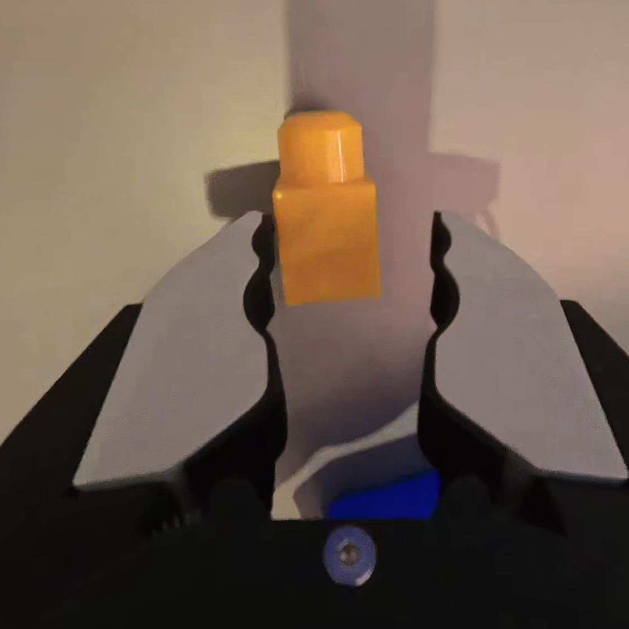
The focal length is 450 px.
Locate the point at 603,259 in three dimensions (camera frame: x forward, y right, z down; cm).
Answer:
(17.4, 12.1, -2.4)

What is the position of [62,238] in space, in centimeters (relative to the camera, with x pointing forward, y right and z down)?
(17.0, -9.0, -3.0)

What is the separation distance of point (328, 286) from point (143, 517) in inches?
3.40

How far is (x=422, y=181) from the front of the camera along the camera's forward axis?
158 mm

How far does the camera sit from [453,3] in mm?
129

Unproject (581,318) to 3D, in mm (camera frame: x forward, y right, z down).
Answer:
(85, 53, 0)

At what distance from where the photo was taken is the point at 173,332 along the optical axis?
9.0 centimetres

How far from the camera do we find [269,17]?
0.132 m

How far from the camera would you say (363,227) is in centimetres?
13.0

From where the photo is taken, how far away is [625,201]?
0.162 meters

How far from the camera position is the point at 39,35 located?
0.136 m

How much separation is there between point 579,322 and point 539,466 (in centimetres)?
3.4

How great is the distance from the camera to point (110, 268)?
17.5 cm

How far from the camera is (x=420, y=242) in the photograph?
0.560ft
